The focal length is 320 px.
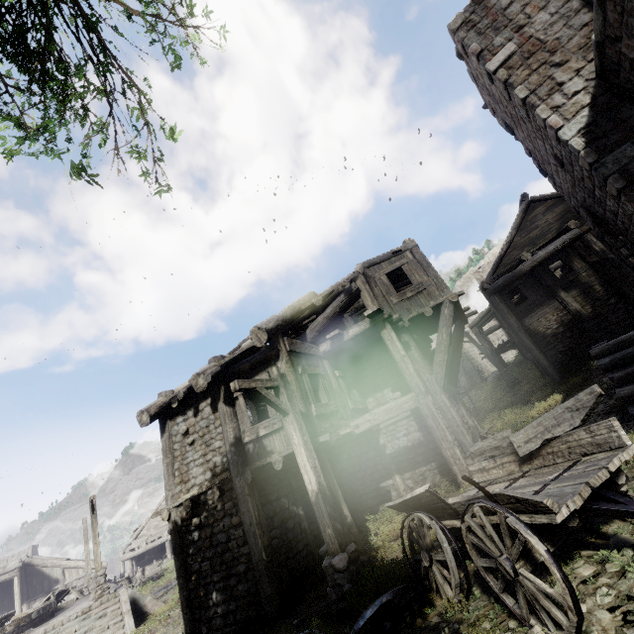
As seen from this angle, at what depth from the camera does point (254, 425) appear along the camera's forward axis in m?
8.91

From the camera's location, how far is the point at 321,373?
1004 centimetres

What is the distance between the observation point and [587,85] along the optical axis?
7.23m

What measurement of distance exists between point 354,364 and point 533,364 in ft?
43.4

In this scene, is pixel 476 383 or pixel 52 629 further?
pixel 476 383

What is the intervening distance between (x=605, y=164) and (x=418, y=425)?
8680mm

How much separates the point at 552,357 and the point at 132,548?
137ft

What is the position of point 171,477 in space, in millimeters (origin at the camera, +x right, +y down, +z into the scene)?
(-4335, 4808, 9469)

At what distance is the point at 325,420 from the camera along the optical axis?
29.3 ft

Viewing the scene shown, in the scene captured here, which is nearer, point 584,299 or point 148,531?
point 584,299

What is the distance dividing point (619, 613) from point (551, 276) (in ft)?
57.7

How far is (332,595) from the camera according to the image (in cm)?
554

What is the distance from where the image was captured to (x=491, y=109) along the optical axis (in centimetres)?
1197

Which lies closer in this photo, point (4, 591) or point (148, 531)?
point (4, 591)

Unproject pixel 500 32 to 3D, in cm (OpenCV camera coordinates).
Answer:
(493, -764, 850)

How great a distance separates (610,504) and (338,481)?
976 centimetres

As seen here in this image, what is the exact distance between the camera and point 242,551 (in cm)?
783

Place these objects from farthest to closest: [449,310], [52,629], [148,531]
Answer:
[148,531] → [52,629] → [449,310]

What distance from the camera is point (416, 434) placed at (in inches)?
434

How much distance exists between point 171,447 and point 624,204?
1353 centimetres

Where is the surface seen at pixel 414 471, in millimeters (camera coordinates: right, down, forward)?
(3333, 5262, 10828)

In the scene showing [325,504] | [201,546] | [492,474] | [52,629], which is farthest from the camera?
[52,629]

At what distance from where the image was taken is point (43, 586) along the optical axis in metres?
26.9
